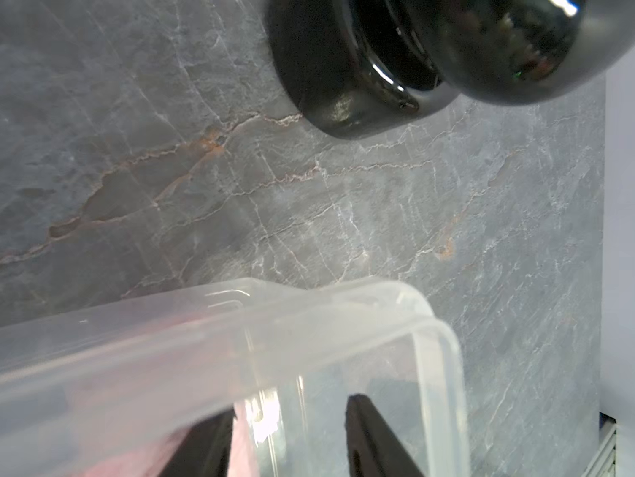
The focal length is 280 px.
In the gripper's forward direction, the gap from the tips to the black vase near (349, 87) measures 67mm.
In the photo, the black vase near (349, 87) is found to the right of the gripper.
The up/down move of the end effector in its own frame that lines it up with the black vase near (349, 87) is 91mm up.
